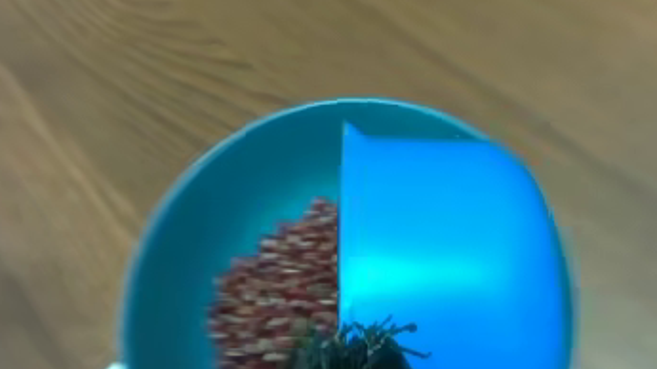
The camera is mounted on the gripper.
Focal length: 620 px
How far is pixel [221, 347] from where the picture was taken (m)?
0.276m
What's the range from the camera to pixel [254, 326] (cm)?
27.5cm
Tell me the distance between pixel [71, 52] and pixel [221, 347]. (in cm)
28.2cm
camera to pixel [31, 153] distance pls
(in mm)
415mm
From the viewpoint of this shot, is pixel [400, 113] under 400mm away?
yes
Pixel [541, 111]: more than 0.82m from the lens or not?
no
